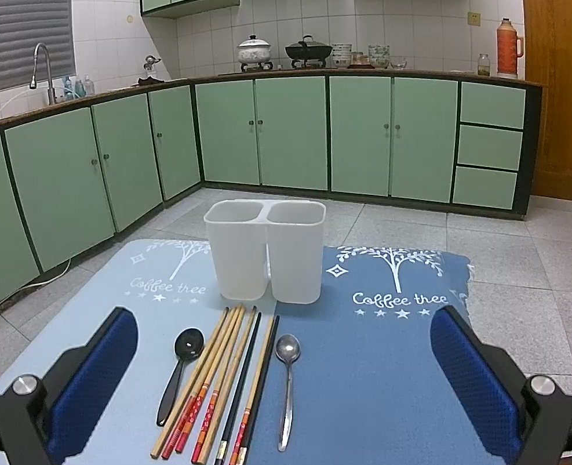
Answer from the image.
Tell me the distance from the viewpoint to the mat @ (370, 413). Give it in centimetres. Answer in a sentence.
The mat @ (370, 413) sits about 31.0 centimetres away.

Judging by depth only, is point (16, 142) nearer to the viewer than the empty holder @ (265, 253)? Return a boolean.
False

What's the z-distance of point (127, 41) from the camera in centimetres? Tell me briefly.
215.3 centimetres from the camera.

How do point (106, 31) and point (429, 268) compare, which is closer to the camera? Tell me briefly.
Point (429, 268), I think.

